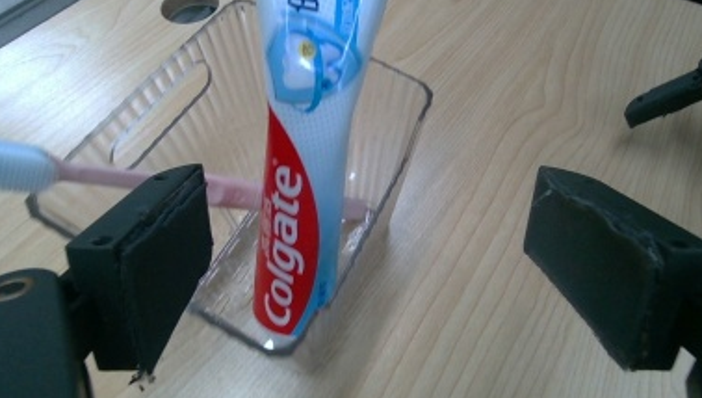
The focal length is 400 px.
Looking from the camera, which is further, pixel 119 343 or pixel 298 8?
pixel 298 8

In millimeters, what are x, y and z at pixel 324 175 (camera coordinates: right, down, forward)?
(-10, -8, 142)

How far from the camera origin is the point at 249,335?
0.683 ft

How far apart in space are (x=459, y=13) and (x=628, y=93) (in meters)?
0.143

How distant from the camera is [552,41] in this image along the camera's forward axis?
0.324 metres

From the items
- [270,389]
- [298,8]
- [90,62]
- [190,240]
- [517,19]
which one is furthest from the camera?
[517,19]

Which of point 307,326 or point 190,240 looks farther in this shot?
point 307,326

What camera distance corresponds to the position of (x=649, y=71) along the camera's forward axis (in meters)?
0.310

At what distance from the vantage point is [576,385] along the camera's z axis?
200mm

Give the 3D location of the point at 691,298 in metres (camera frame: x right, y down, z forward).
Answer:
(0.056, 0.016, 0.067)

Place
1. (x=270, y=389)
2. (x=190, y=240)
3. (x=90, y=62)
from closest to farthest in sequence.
(x=190, y=240)
(x=270, y=389)
(x=90, y=62)

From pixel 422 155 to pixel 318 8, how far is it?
0.158 m

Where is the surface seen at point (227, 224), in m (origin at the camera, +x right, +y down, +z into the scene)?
(-0.073, 0.015, 0.238)

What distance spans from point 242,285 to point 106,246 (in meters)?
0.164

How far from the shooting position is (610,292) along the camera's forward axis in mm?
75

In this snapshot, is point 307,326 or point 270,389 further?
point 270,389

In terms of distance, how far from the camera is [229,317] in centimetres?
21.2

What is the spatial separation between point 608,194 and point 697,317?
0.026 m

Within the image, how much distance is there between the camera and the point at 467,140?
27.2 centimetres

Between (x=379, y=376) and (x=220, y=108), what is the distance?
15.3 cm

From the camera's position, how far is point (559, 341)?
0.210 meters

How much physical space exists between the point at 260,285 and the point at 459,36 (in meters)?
0.261

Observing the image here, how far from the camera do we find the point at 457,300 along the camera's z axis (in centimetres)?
21.9
